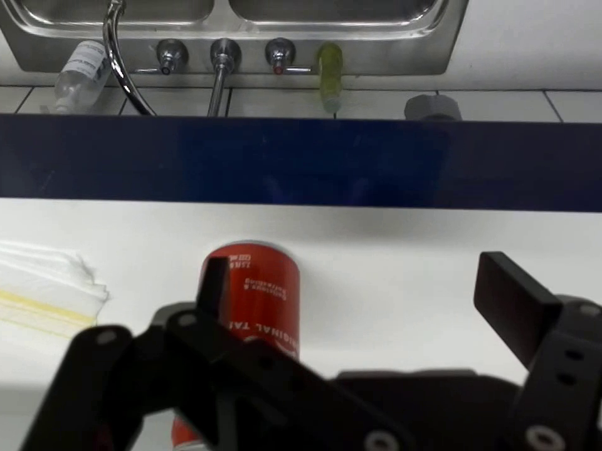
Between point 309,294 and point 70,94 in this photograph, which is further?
point 70,94

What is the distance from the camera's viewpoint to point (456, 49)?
865 mm

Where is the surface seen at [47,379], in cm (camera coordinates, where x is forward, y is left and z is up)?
(38.7, 22.1, -13.5)

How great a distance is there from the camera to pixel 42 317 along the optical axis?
0.308m

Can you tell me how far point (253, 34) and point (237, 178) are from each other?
2.215ft

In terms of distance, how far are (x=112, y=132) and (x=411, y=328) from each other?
22.7 cm

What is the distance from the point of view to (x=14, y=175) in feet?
0.772

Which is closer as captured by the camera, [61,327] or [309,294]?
[309,294]

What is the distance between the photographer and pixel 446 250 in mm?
253

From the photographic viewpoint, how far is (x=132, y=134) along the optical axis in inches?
10.27

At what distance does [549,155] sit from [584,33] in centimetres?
75.5

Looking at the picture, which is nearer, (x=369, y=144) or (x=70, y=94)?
(x=369, y=144)

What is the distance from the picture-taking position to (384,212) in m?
0.231

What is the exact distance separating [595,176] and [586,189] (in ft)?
0.039

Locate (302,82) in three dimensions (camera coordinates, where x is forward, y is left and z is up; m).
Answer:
(0.899, -0.002, 0.282)

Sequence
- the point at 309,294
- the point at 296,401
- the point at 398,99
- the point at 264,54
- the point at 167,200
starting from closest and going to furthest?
the point at 296,401 < the point at 167,200 < the point at 309,294 < the point at 264,54 < the point at 398,99

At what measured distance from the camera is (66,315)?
30.5cm

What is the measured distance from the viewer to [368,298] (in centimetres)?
28.7

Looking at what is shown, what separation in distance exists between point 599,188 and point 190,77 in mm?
795

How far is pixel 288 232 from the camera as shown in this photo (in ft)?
0.795

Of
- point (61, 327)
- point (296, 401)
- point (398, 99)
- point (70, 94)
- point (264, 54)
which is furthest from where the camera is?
point (398, 99)

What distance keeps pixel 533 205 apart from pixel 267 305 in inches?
5.50

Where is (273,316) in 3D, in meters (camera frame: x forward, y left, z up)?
(0.221, 0.013, -0.044)
